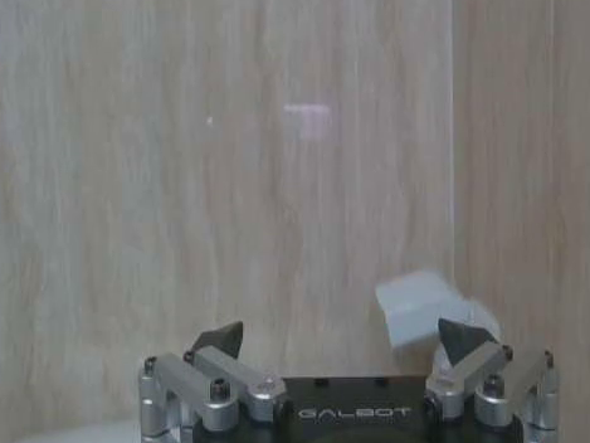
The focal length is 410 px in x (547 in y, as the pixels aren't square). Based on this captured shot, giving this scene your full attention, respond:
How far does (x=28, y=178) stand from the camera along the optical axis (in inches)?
15.78

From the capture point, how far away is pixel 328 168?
400 millimetres

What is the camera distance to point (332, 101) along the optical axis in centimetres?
39.3

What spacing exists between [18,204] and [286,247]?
25.4 cm

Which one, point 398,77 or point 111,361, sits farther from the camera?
point 111,361

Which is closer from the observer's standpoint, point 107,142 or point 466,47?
point 466,47

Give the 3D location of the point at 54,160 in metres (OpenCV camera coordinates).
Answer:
(-0.225, -0.043, 0.400)

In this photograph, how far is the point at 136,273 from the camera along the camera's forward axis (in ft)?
1.353

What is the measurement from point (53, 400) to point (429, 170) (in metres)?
0.413

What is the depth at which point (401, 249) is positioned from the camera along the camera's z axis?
40.8cm

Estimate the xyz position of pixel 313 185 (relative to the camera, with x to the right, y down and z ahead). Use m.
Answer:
(0.019, -0.027, 0.403)

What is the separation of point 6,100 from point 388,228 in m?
0.369

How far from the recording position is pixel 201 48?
15.31 inches

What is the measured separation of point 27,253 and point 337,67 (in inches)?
12.82

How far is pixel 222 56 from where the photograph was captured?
0.390m

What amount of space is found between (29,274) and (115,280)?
79 mm

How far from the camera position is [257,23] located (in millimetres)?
385

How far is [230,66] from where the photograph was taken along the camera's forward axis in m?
0.391

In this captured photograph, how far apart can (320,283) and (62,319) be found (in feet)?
0.831

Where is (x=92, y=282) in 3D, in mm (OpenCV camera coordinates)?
(-196, 44, 412)
